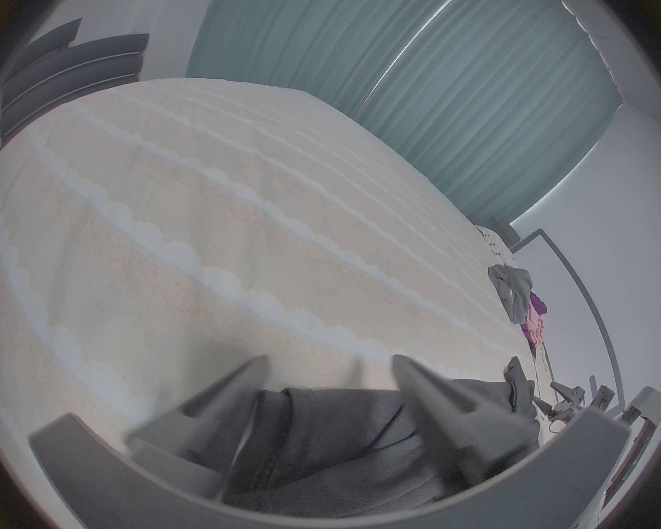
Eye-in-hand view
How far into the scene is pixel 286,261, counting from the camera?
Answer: 5.2 inches or so.
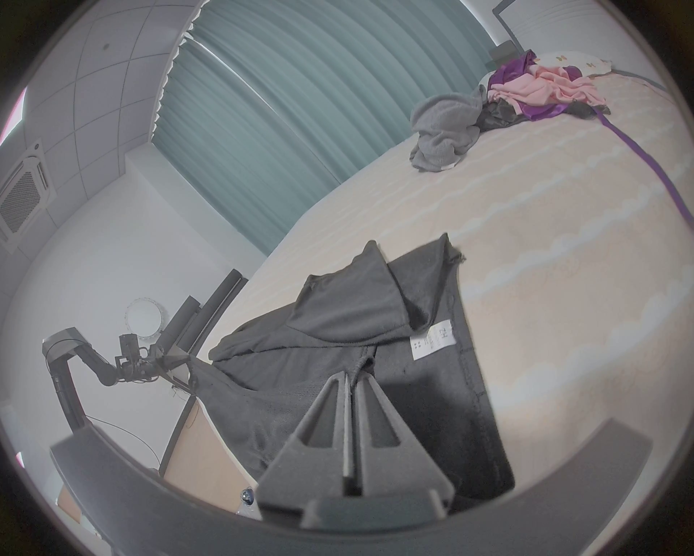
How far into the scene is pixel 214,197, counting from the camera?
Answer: 80.7 inches or so.
